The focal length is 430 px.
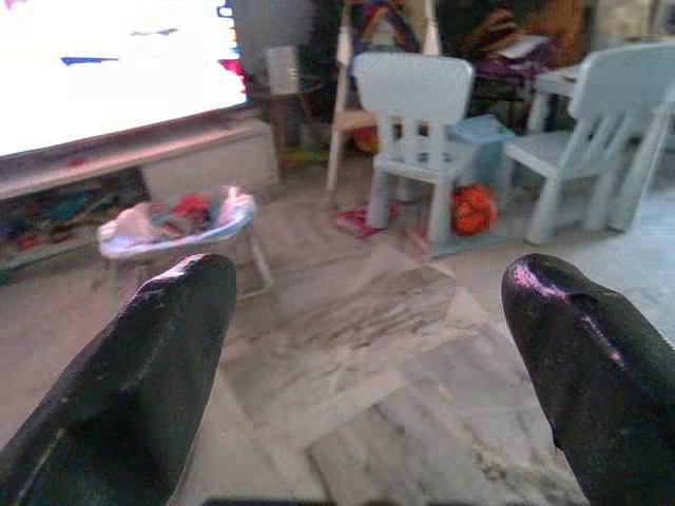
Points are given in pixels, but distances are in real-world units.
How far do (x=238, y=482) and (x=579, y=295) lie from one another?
984 millimetres

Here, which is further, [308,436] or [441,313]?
[441,313]

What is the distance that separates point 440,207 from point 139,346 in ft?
4.89

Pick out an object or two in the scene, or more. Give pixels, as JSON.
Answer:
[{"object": "pale blue chair", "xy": [413, 100]}]

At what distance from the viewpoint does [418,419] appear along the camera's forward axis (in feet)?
3.26

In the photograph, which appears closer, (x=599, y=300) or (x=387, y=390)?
(x=599, y=300)

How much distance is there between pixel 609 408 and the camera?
0.07m

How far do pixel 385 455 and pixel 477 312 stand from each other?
523 millimetres

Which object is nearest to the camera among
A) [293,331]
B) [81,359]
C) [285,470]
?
[81,359]

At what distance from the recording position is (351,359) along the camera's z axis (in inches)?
45.11

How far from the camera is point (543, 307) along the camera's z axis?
0.274ft

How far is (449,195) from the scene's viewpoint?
148.6 centimetres

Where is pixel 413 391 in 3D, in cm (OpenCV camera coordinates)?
(18.4, 33.9, 105.2)

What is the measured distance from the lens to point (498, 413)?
3.251 feet

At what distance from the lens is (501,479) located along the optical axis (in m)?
0.87

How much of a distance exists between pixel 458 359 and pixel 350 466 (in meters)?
0.40

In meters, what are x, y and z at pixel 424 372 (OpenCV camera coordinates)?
(0.219, 0.305, 1.098)

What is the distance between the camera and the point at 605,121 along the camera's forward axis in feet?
4.29
